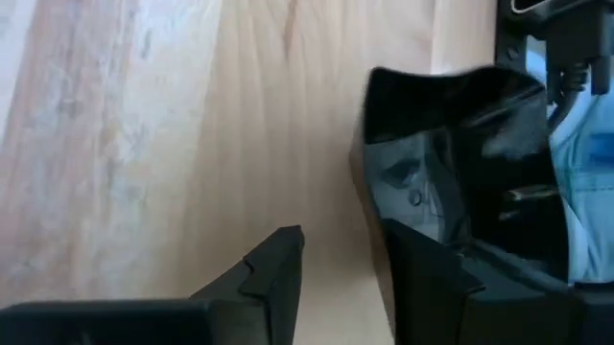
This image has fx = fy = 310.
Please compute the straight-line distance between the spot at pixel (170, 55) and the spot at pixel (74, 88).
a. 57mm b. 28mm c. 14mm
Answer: b
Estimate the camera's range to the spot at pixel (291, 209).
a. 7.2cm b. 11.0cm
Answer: b
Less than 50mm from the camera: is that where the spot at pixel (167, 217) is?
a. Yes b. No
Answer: b
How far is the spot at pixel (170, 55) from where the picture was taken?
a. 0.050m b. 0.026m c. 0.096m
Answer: c
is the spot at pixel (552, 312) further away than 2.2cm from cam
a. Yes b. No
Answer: a
